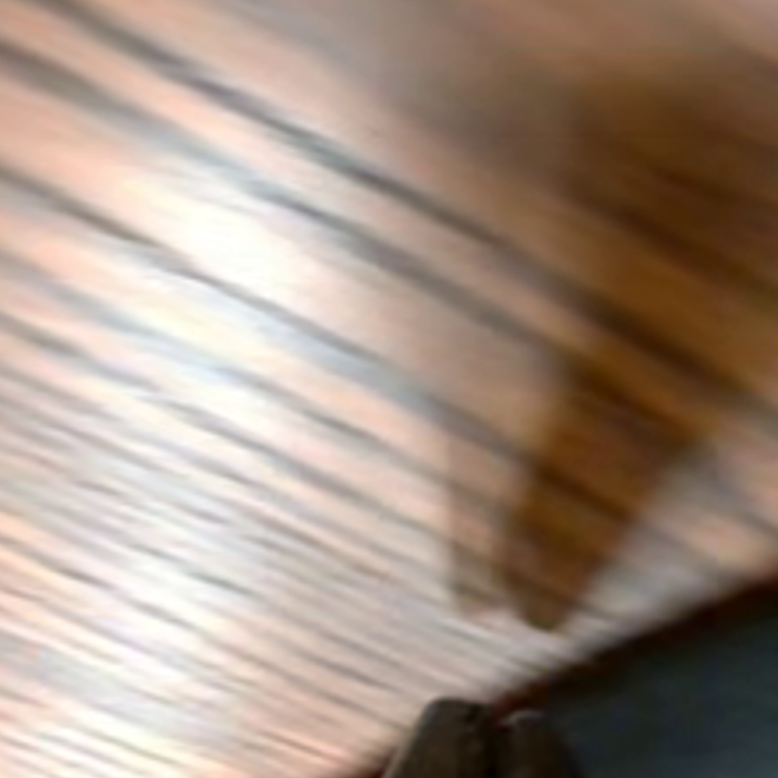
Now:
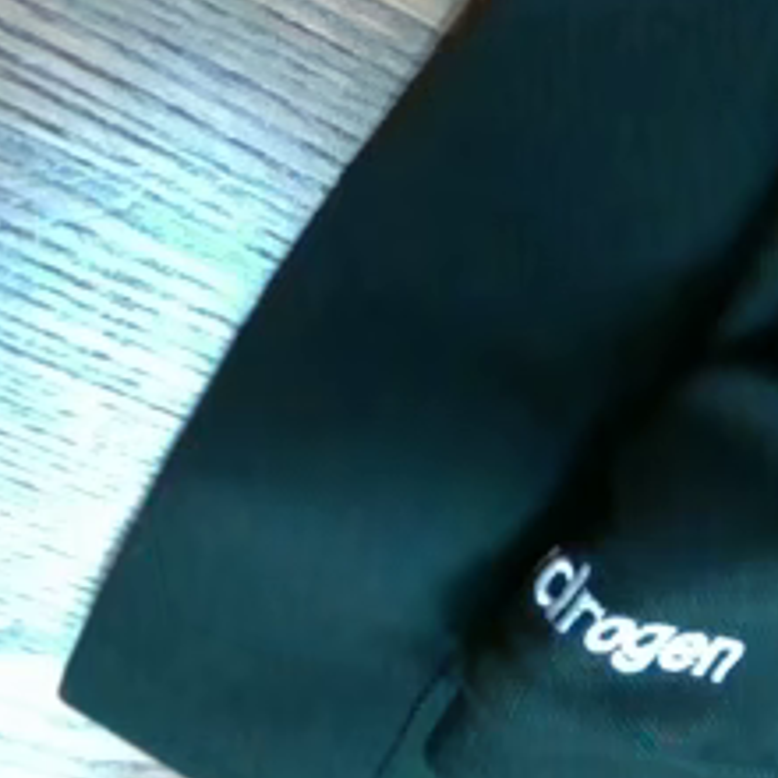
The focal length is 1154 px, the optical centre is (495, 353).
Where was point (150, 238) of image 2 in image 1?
[116, 716]
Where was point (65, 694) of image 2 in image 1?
out of view
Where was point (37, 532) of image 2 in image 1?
out of view
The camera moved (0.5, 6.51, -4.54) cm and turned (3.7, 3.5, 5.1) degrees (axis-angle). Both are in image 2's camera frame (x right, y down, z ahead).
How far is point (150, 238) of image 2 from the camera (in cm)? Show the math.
Match in image 1: (116, 716)
Lens distortion: small
Without the rotation = (116, 716) rotated by (-3.7, -3.5, -5.1) degrees = (65, 846)
Disparity in y = 846 - 238 = 608 px
Pixels from centre = 846 - 353 = 493 px
Depth = (focal length × move down - pixels from centre × move ahead) / disparity = (1154 × 6.51 - 493 × (-4.54)) / 608 = (7512.54 - (-2238.22)) / 608 = 9750.76 / 608 = 16.0 cm
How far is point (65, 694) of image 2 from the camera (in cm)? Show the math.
Match in image 1: out of view, so can't triangulate
Estimated depth ≈ 21.1 cm
